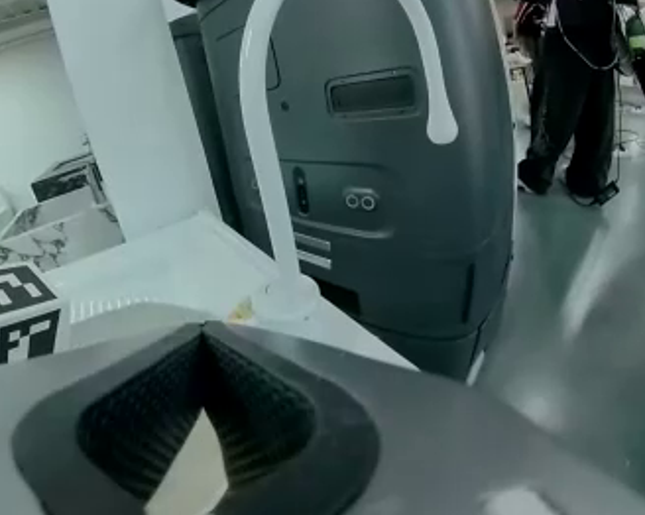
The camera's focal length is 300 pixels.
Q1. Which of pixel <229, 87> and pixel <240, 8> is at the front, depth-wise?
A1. Pixel <240, 8>.

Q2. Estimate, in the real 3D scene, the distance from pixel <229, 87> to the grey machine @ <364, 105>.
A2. Around 29.7 cm.

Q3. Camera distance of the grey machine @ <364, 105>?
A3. Around 38.7 cm.

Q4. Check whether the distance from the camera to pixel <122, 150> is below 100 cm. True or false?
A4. True.

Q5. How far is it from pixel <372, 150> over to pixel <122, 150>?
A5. Around 50.3 cm.

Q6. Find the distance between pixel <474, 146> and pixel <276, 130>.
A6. Around 31.2 cm.

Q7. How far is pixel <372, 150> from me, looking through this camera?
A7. Around 42.2 cm.

